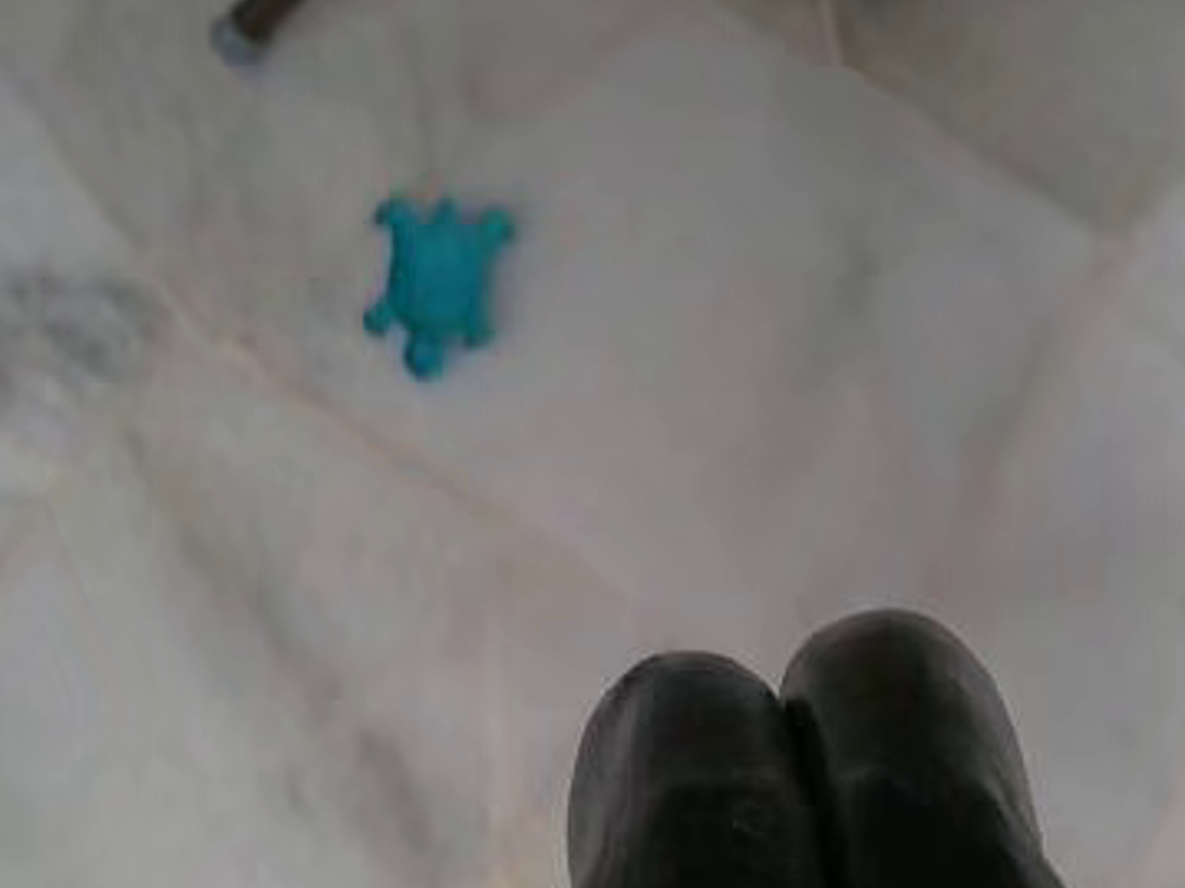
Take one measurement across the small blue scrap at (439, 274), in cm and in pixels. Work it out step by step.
Actual size ≈ 9.1 cm
Opposite edges: (430, 376), (447, 199)
Size in the image = √((447 − 430)² + (376 − 199)²) = 178 px
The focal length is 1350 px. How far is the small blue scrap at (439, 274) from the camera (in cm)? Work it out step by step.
Distance from the camera = focal length × actual size ÷ size in the image = 1350 × 9.1 ÷ 178 = 69.0 cm
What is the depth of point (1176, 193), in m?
0.662
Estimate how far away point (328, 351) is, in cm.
68.9
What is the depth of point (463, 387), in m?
0.680
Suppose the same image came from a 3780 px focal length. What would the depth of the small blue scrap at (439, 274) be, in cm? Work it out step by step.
Distance from the camera = focal length × actual size ÷ size in the image = 3780 × 9.1 ÷ 178 = 193.2 cm
